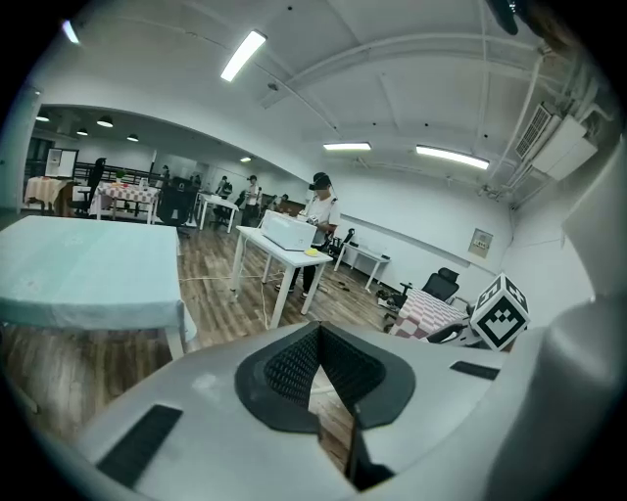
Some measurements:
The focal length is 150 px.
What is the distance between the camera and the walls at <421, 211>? Roughly 3.04 meters.
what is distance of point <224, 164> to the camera Looks like 3.86 meters.
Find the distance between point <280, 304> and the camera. Approximately 1.16 meters.
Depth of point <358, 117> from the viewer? 2.47 meters, roughly.
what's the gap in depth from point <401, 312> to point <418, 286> 2.25 meters.
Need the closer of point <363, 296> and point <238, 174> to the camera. Point <363, 296> is closer.
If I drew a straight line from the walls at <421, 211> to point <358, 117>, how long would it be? Close to 2.56 meters.
